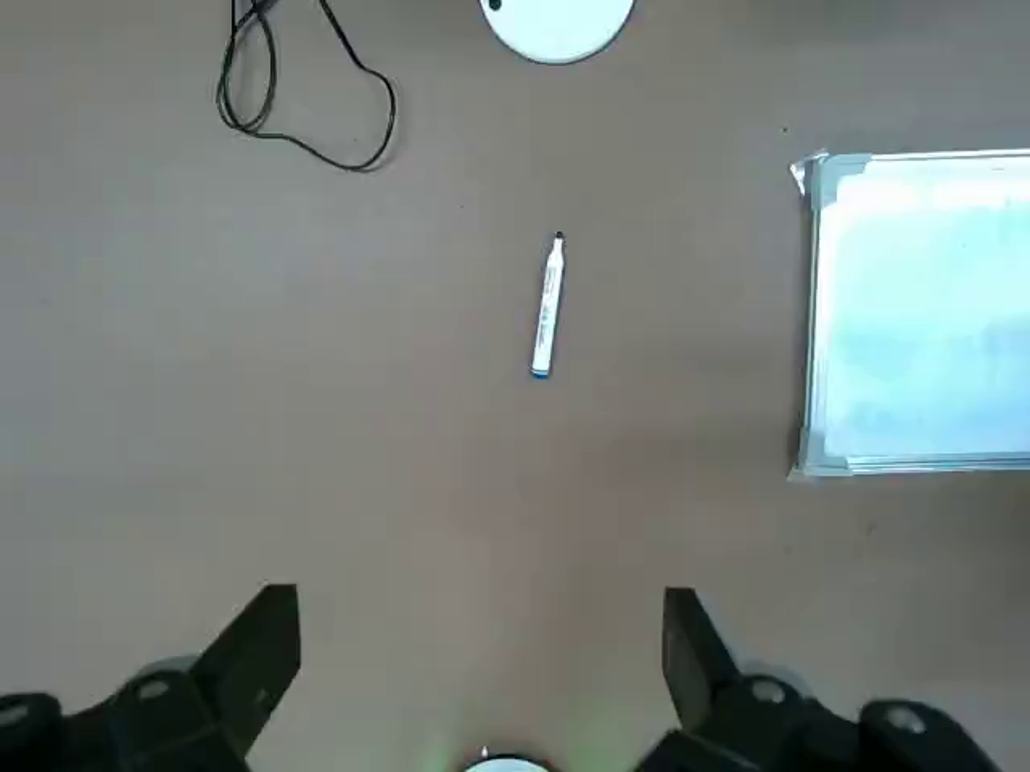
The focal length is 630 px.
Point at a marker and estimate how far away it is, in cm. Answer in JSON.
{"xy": [556, 261], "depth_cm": 58.2}
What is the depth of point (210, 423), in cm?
62.3
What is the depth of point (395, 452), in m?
0.622
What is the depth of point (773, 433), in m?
0.609
